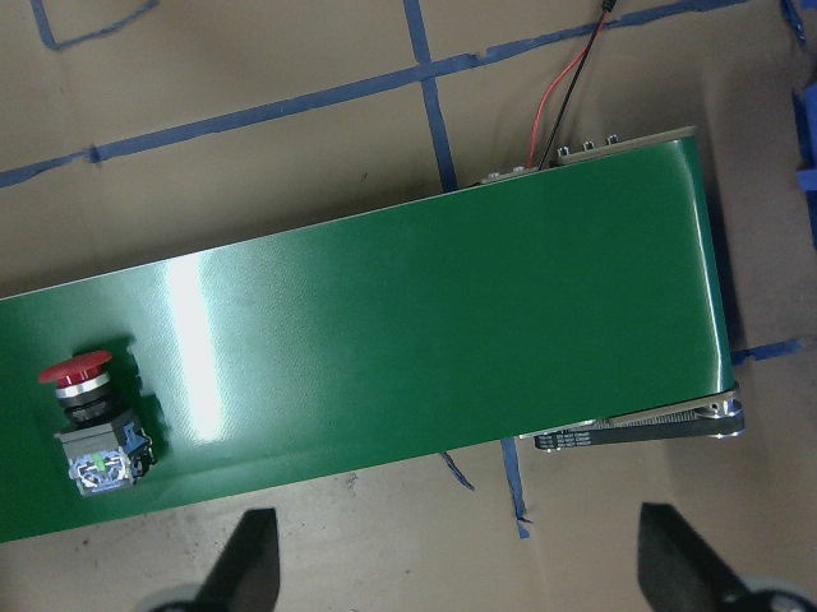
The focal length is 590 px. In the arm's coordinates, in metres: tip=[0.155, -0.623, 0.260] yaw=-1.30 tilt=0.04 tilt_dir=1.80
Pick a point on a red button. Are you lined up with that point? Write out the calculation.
Red button: at (81, 369)
Where the gripper would land: (444, 375)
Offset right in the image ≈ -0.208 m
Offset up in the image ≈ 0.009 m
Image right, in the arm's axes = (cos(yaw), sin(yaw)) = (cos(-1.30), sin(-1.30)) = (0.267, -0.964)
Image up, in the arm's axes = (-sin(yaw), cos(yaw)) = (0.964, 0.267)
Move = offset right × image right + offset up × image up = -0.208 × (0.267, -0.964) + 0.009 × (0.964, 0.267) = (-0.047, 0.203) m
New position = tip + move = (0.155, -0.623) + (-0.047, 0.203) = (0.108, -0.420) m
Length of the move = √((-0.047)² + 0.203²) = 0.208 m
Lined up (within 0.02 m)? 0.208 ≥ 0.02, so no
